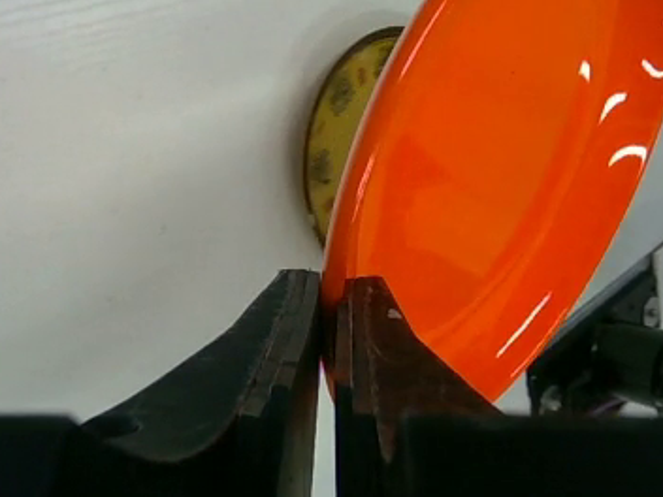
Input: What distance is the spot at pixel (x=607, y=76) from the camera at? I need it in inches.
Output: 8.0 in
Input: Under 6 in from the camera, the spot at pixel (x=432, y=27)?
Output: Yep
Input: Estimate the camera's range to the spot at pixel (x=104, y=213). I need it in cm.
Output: 31.5 cm
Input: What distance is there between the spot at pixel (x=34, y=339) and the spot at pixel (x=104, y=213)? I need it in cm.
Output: 5.8 cm
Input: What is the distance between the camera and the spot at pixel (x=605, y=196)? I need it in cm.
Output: 21.7 cm
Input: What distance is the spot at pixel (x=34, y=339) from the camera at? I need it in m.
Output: 0.304 m
